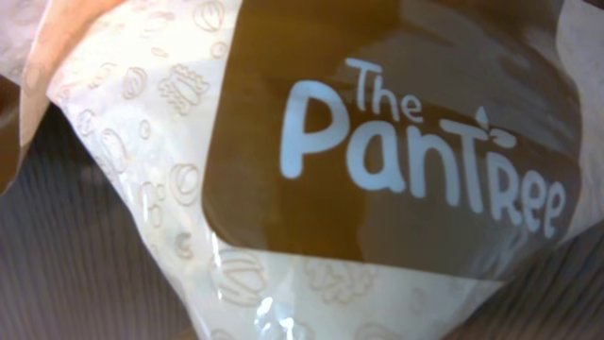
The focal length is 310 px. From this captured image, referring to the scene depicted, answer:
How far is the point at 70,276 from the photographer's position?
119mm

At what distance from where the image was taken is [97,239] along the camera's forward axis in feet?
0.36

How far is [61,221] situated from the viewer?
0.11 metres

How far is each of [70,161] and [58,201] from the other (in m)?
0.02

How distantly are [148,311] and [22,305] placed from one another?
0.181 feet

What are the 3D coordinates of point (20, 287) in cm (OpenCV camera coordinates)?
(-11.6, 4.8, 12.4)

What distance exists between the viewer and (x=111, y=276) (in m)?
0.12

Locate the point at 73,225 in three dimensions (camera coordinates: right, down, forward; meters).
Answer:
(-0.083, 0.020, 0.109)

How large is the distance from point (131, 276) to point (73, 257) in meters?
0.02

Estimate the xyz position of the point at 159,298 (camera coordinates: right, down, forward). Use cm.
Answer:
(-5.8, 5.1, 12.1)

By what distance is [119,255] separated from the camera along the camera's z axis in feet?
0.37

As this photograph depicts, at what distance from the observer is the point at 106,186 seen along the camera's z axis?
0.331 ft

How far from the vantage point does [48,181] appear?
0.333ft

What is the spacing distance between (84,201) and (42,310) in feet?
0.21

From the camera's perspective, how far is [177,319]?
0.13 m

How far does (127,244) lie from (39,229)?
0.03 meters

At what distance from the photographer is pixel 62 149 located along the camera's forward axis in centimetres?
9.6
